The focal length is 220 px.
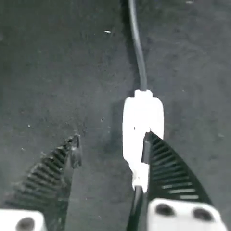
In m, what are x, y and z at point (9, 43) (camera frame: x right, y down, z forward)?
(-0.076, -0.051, 0.151)

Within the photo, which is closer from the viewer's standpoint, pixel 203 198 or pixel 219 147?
pixel 203 198

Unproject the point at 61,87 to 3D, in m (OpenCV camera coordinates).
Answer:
(-0.042, -0.022, 0.167)

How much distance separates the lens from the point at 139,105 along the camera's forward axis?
0.548 feet

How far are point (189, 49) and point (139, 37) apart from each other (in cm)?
3.6

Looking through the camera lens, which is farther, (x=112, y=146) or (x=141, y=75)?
(x=112, y=146)

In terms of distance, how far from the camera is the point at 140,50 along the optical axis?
0.15 m

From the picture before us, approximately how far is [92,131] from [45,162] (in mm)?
88

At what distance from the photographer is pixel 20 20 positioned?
0.14 m

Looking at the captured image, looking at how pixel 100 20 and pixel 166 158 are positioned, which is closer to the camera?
pixel 166 158

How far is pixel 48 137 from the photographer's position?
0.19 m

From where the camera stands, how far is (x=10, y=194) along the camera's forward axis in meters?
0.08

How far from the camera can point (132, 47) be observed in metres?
0.15

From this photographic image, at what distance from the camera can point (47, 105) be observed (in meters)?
0.17

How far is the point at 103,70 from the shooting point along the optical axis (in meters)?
0.16

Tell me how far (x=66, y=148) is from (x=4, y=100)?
9.2 centimetres

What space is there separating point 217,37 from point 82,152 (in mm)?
139
